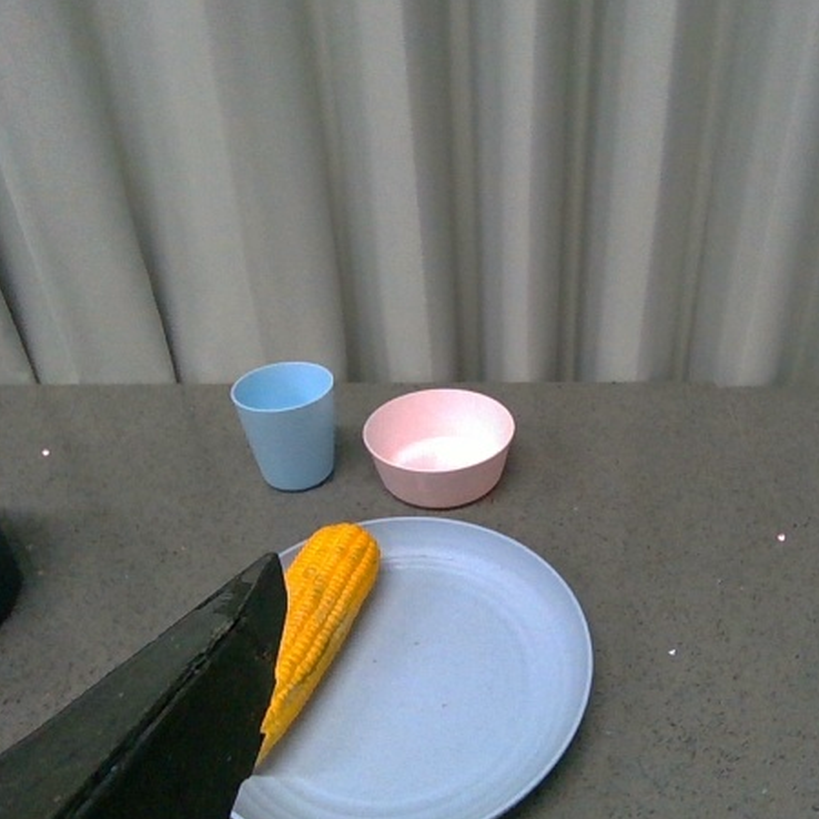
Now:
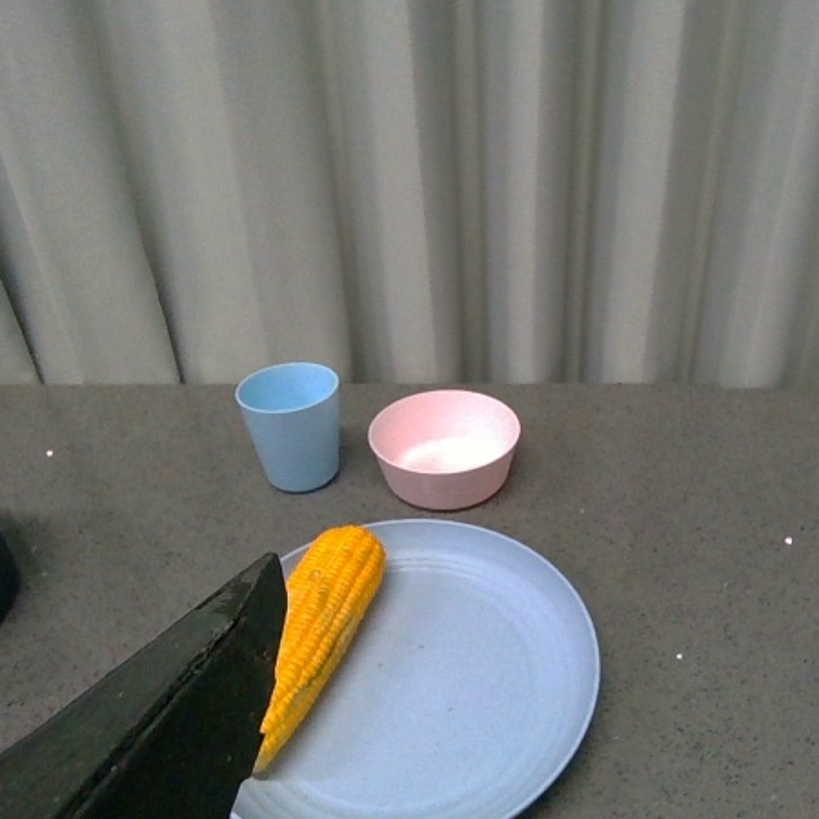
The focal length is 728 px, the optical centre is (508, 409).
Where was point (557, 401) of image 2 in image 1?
[552, 399]
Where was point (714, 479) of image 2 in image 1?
[707, 477]
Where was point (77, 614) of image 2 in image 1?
[73, 612]
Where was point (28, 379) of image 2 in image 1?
[24, 379]
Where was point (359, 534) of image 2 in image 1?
[354, 531]
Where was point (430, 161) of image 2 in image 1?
[424, 161]
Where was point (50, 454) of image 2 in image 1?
[46, 453]
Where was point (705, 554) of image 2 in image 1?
[698, 550]
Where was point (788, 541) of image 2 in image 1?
[781, 538]
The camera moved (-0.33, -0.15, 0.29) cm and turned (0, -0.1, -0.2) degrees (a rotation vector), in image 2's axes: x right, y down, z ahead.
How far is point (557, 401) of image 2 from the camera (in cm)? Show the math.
In image 1: (552, 399)
Lens distortion: small
With the camera's turn undone = (552, 399) rotated by (0, 0.1, 0.2) degrees = (553, 399)
Disparity in x = 553 − 557 = -4 px, too small to triangulate
Depth by eye ≈ 70.0 cm
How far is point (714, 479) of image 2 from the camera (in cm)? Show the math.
In image 1: (707, 477)
Lens distortion: small
With the camera's turn undone = (707, 477) rotated by (0, 0.1, 0.2) degrees = (708, 478)
Disparity in x = 708 − 714 = -6 px, too small to triangulate
Depth by eye ≈ 58.5 cm
